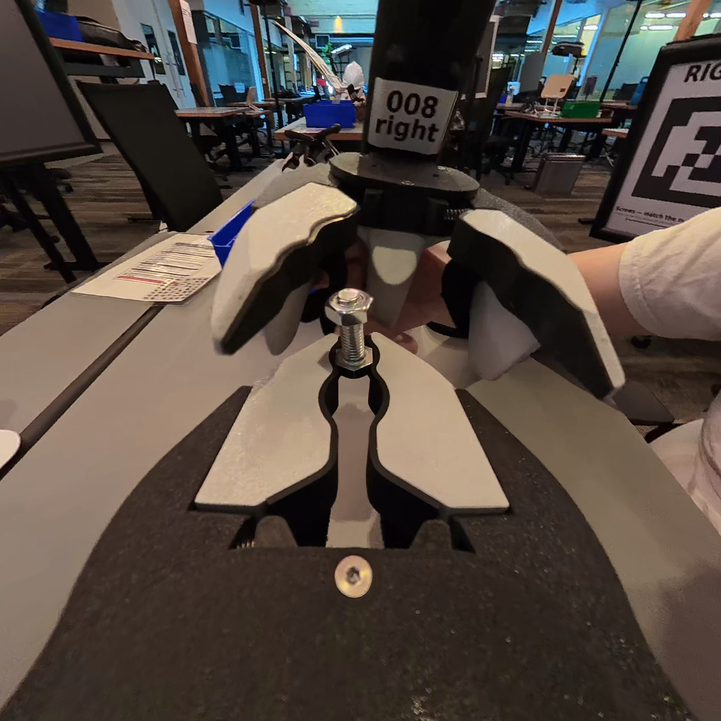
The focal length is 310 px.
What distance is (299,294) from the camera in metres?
0.129

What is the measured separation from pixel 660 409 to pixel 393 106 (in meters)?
0.604

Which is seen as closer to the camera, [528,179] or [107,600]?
[107,600]

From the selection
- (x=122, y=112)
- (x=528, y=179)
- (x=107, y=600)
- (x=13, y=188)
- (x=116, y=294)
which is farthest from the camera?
(x=528, y=179)

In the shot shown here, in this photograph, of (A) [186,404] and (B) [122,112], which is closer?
(A) [186,404]

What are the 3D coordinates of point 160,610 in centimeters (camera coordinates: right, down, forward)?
(-2.9, 3.6, 4.5)

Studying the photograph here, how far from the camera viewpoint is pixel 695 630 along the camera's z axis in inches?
7.88

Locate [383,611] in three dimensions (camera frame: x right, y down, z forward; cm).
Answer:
(0.3, 3.6, 4.6)

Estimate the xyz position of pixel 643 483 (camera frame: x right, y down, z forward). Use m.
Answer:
(0.242, 0.104, 0.273)

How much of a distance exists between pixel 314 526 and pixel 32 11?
1.037 metres

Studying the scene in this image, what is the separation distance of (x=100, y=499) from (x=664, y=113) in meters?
0.960

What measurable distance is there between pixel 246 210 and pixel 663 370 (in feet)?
6.210

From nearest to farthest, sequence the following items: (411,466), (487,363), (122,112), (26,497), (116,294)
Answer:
(411,466) < (487,363) < (26,497) < (116,294) < (122,112)

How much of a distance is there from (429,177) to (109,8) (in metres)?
8.247

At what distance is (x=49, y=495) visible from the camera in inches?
9.97

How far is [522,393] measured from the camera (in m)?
0.350

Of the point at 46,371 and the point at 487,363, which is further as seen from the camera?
the point at 46,371

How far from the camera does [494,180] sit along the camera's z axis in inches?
166.49

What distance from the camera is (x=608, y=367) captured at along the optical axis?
0.081m

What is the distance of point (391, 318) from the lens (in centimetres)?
15.2

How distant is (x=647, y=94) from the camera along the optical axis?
1.809 ft

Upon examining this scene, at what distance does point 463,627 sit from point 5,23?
41.19 inches

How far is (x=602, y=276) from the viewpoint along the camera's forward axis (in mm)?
320
